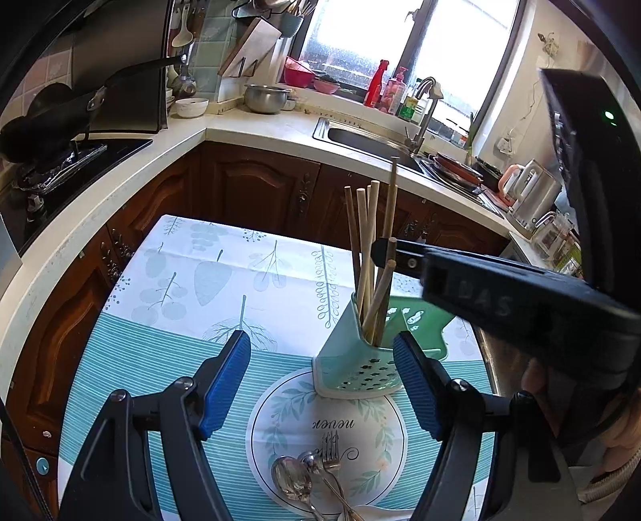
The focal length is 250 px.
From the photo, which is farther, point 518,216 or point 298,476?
point 518,216

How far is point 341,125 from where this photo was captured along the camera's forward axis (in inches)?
34.46

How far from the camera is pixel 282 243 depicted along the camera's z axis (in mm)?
423

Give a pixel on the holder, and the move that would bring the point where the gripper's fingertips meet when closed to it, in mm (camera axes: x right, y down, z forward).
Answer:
(353, 360), offset (29, 39, 65)

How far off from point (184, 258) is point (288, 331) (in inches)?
7.65

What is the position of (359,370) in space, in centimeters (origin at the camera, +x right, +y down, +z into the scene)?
(3.6, 8.8, 20.5)

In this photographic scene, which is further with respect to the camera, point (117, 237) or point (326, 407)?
point (117, 237)

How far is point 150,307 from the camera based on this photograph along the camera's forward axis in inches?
10.48

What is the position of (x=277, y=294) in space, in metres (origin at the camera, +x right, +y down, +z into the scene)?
(-0.059, 0.032, 0.345)

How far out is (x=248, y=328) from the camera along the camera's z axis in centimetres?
29.5

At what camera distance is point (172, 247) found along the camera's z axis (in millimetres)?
344

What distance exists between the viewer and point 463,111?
2.953 feet

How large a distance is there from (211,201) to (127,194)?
377 millimetres

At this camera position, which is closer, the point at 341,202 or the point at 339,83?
the point at 341,202

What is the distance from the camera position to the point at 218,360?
8.9 centimetres

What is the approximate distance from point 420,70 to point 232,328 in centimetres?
131.2

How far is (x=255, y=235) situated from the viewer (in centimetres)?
41.6

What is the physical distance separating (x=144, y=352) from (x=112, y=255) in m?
0.21
